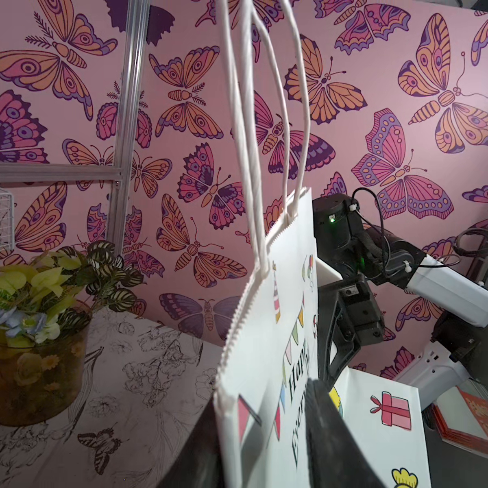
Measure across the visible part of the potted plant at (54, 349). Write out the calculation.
True span ≈ 28.3 cm
Edge pixels: (38, 256), (65, 409)
Apparent span = sqrt((65 - 38)^2 + (409 - 256)^2) = 155 px
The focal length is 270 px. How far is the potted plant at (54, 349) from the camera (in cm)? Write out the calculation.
Distance = focal length * true span / apparent span = 270 * 28.3 / 155 = 49.3 cm
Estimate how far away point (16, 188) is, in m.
0.565
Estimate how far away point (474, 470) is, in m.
0.629
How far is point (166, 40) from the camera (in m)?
0.722
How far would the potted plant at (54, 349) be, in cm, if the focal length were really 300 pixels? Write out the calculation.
Distance = focal length * true span / apparent span = 300 * 28.3 / 155 = 54.8 cm
